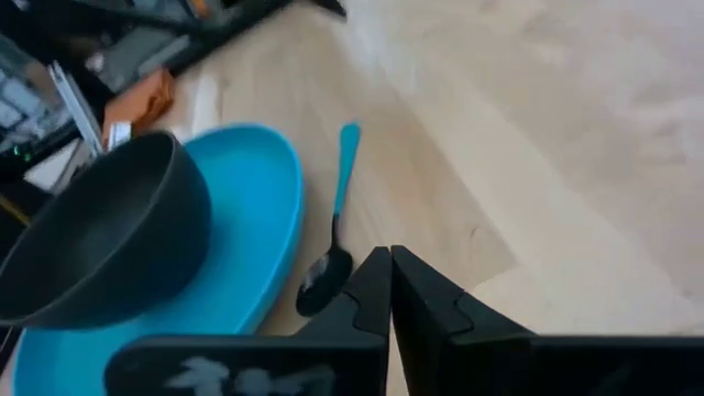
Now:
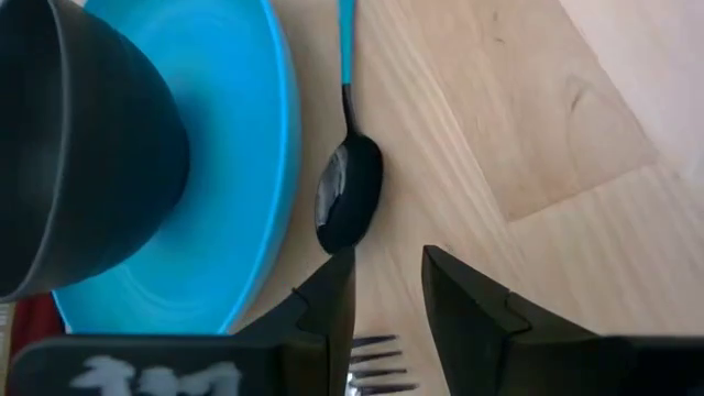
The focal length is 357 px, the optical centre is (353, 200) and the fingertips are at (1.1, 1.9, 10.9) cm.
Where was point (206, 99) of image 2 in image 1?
[235, 213]
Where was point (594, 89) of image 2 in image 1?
[482, 227]
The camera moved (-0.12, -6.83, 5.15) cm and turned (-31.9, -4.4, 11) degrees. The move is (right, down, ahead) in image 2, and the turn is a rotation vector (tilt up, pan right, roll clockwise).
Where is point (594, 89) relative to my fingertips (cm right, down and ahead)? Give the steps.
In image 1: (482, 227)
Lens distortion: small
With the camera's turn undone = (482, 227) rotated by (31.9, 4.4, -11) degrees = (518, -24)
Shift in y = -24 - 89 = -113 px
Pixels from centre = -24 - 200 = -224 px
Depth = (focal length * move down - pixels from centre * move ahead) / shift = (357 * (-6.83) - (-224) * 5.15) / (-113) = (-2438.31 - (-1153.6)) / (-113) = -1284.71 / (-113) = 11.4 cm
Right of the camera = (x - centre x) * depth / focal length = (594 - 353) * 11.4 / 357 = 7.7 cm
Down from the camera = (y - centre y) * depth / focal length = (89 - 200) * 11.4 / 357 = -3.5 cm
From the fingertips = (right, down, depth) - fingertips = (7.7, -3.5, 11.4) - (1.1, 1.9, 10.9) = (6.6, -5.4, 0.5) cm
Between the fingers? no
